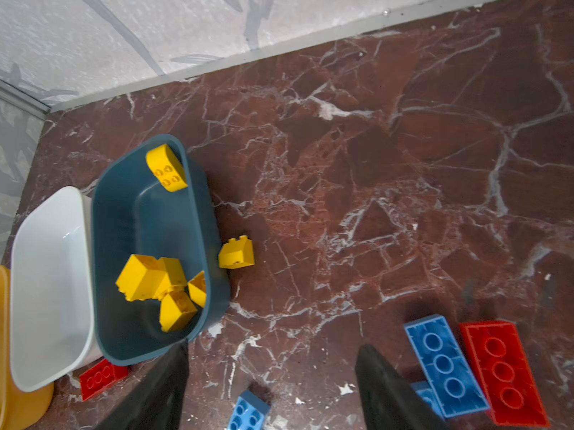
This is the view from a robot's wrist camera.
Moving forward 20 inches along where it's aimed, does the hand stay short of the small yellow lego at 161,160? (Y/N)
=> N
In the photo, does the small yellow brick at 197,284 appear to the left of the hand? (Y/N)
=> Y
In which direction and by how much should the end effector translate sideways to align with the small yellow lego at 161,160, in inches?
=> From here, 5.4 inches to the left.
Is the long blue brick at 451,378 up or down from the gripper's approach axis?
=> In the gripper's own frame, pointing straight at the long blue brick at 451,378 requires the gripper to move down.
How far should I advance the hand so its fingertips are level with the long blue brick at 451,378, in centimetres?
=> The long blue brick at 451,378 is 5.5 centimetres ahead.
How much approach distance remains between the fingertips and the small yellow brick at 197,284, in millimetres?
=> That'd be 165 millimetres.
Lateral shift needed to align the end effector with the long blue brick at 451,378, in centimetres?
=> 14.7 centimetres to the right to line up with the long blue brick at 451,378.
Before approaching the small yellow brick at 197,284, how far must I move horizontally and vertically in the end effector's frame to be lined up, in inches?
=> To center the small yellow brick at 197,284 on the tool axis, the gripper moves 3.2 inches to the left and 4.4 inches down.
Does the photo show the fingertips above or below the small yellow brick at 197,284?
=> In the photo, the fingertips are below the small yellow brick at 197,284.
